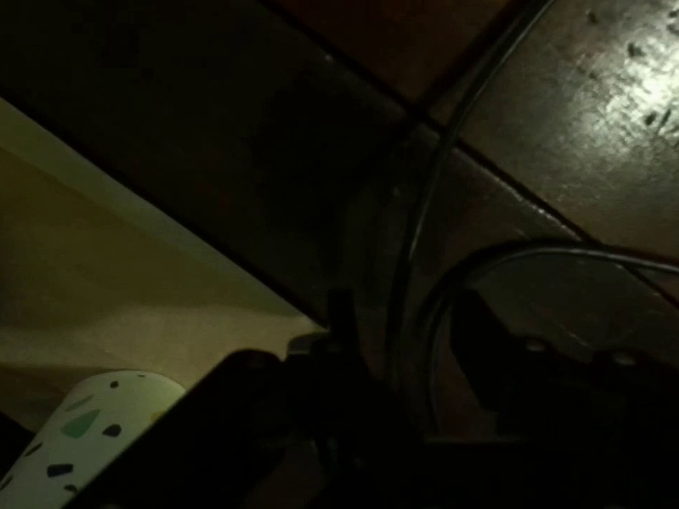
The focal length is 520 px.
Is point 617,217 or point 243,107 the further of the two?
point 617,217

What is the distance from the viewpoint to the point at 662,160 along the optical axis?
0.17 metres

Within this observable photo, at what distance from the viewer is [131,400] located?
0.18 metres

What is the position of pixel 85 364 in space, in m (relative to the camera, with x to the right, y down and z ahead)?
(-0.097, 0.042, 0.193)

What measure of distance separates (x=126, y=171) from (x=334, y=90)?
0.227 feet

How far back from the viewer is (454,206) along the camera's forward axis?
0.560 ft

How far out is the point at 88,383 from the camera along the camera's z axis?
0.19m

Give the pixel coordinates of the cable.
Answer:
(564, 247)

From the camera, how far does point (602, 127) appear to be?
6.31 inches

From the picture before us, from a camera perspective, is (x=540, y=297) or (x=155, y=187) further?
(x=540, y=297)

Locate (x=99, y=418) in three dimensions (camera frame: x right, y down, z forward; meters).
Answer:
(-0.082, 0.056, 0.173)

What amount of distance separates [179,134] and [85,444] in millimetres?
103

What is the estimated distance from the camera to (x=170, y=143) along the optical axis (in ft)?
0.51

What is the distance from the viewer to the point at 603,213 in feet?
0.57

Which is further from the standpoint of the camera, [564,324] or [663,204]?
[564,324]

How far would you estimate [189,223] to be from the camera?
16.8 cm

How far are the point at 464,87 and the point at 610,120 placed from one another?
4.5 cm

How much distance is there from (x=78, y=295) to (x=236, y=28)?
10.6 centimetres
